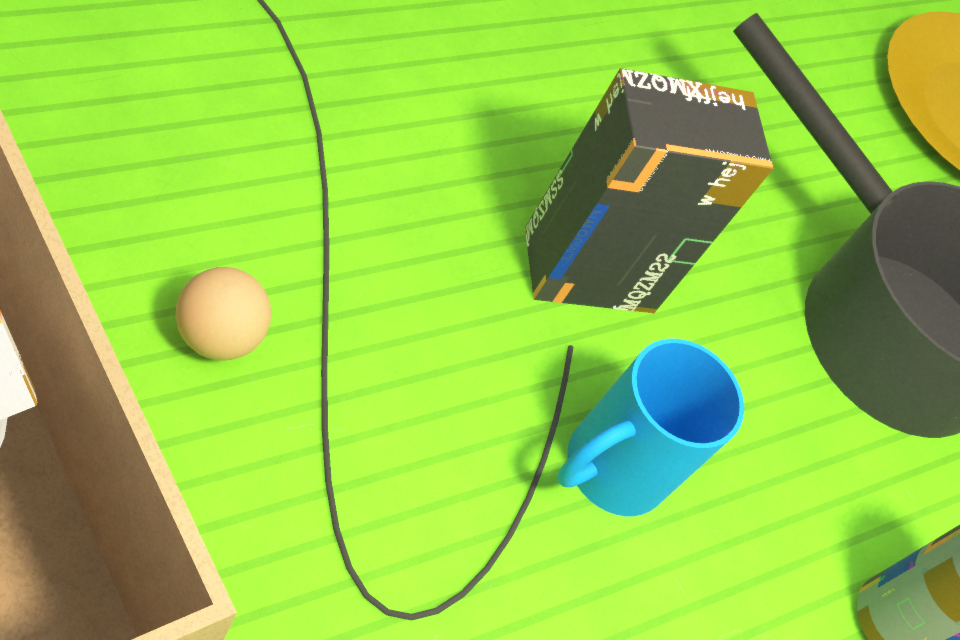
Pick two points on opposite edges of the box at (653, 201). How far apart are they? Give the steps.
Physical size ~ 11.1 cm
Edges: (570, 152), (715, 238)
Size in the image = sqrt((715 - 570)**2 + (238 - 152)**2) = 169 px
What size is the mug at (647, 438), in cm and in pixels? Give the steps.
Physical size ~ 12.4 cm
Edges: (593, 503), (718, 357)
Size in the image = sqrt((718 - 593)**2 + (503 - 357)**2) = 192 px
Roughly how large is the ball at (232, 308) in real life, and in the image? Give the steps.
Physical size ~ 5.5 cm
Edges: (181, 334), (265, 292)
Size in the image = sqrt((265 - 181)**2 + (334 - 292)**2) = 94 px
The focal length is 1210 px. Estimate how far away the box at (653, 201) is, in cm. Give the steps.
Depth = focal length * physical size / size in the image = 1210 * 11.1 / 169 = 79.5 cm
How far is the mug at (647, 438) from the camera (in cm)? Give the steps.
Depth = focal length * physical size / size in the image = 1210 * 12.4 / 192 = 78.1 cm
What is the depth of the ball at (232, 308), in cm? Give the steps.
Depth = focal length * physical size / size in the image = 1210 * 5.5 / 94 = 70.8 cm
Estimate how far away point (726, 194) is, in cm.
76.4
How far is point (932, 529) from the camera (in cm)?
86.0
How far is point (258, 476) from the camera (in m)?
0.719
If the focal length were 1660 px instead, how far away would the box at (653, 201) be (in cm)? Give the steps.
Depth = focal length * physical size / size in the image = 1660 * 11.1 / 169 = 109.0 cm
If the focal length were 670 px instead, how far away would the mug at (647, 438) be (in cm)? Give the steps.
Depth = focal length * physical size / size in the image = 670 * 12.4 / 192 = 43.3 cm
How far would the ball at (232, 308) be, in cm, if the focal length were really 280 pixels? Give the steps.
Depth = focal length * physical size / size in the image = 280 * 5.5 / 94 = 16.4 cm
